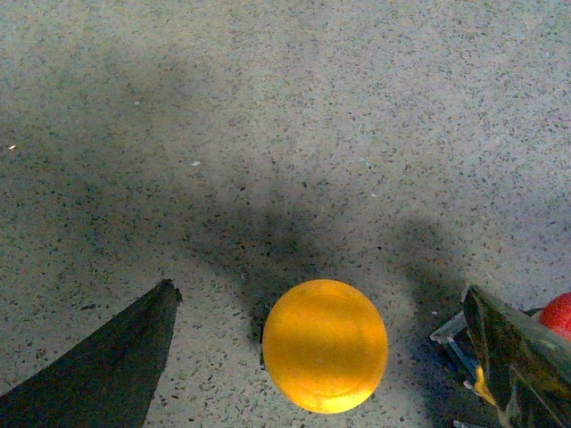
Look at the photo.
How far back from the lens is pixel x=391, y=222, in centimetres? 20.3 centimetres
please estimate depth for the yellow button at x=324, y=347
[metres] 0.104 metres
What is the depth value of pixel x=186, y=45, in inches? 9.5 inches
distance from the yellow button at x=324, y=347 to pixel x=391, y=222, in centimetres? 11.6 centimetres
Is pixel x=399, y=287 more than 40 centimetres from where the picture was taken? No
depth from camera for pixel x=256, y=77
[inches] 9.2 inches
